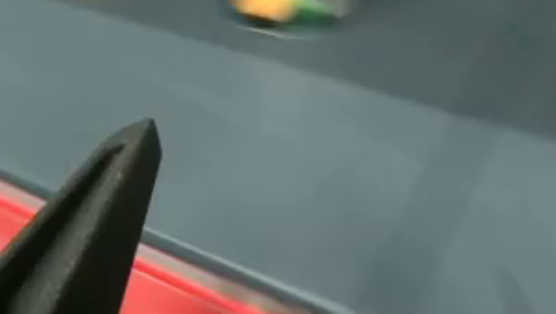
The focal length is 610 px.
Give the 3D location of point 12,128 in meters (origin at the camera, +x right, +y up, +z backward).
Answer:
(-0.130, 0.014, -0.316)

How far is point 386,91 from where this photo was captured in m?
0.316

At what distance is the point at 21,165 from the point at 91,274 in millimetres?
223

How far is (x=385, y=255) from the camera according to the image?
0.806 feet

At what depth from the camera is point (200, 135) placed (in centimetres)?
30.1

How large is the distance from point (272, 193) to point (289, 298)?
0.052m

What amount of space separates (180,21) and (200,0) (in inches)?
1.01

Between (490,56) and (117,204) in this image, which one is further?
(490,56)

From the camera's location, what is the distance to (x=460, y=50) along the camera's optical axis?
338mm

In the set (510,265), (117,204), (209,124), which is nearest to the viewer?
(117,204)

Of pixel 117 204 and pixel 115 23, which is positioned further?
pixel 115 23

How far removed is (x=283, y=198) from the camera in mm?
269

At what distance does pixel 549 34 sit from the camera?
34.4 centimetres

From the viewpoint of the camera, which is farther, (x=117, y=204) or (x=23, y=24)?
(x=23, y=24)

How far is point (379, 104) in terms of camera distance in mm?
309

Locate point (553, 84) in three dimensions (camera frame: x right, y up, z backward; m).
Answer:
(0.149, 0.039, -0.312)

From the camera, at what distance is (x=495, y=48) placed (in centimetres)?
33.7

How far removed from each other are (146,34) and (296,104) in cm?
11.2

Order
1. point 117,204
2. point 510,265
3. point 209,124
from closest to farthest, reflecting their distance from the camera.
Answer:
point 117,204 < point 510,265 < point 209,124

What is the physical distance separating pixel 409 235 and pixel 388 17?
167mm

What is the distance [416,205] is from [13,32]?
0.867 feet

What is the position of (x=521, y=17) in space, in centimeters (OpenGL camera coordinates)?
(15.1, 8.6, -35.8)

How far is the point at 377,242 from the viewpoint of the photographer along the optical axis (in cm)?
25.0
